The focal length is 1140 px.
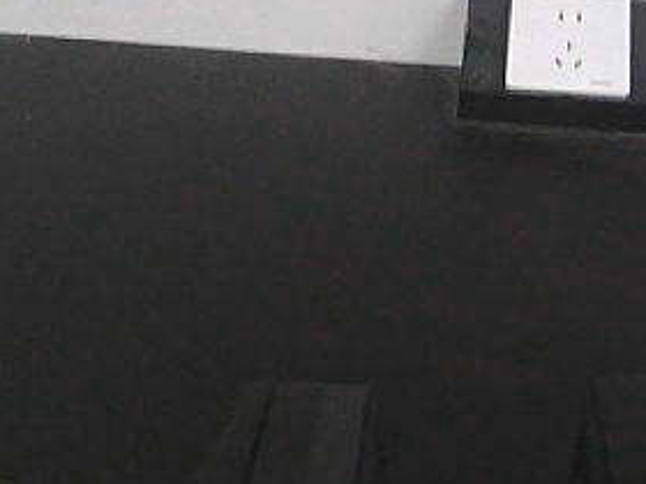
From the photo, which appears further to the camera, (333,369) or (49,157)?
(49,157)

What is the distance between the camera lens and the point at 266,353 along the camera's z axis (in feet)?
1.899

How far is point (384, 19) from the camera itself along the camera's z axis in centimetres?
83.8

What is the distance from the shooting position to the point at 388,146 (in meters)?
0.750

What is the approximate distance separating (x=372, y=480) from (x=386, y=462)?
418 mm

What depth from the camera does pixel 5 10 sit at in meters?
0.884

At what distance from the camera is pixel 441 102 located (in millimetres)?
797

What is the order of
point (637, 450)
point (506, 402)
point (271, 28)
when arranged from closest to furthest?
point (637, 450) < point (506, 402) < point (271, 28)

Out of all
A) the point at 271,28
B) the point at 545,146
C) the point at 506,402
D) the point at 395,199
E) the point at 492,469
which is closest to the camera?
the point at 492,469

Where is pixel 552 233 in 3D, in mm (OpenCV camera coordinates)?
(134, -4, 660)

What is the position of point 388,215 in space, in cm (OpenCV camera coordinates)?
(3.9, -1.5, 68.0)

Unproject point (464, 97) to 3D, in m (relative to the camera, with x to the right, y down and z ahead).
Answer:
(0.096, -0.098, 0.768)

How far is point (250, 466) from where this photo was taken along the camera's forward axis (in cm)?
10.0

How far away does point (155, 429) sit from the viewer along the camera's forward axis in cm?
53.7

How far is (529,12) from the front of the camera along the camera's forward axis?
78.1cm

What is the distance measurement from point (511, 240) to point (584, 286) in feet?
0.186

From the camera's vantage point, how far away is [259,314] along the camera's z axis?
0.605m

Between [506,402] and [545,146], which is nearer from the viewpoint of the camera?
[506,402]

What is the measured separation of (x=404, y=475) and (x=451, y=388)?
0.199 feet

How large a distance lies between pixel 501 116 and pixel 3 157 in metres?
0.318

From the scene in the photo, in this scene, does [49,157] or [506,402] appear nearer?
[506,402]

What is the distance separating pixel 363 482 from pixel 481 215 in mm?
584

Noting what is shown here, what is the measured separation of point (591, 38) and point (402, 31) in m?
0.147
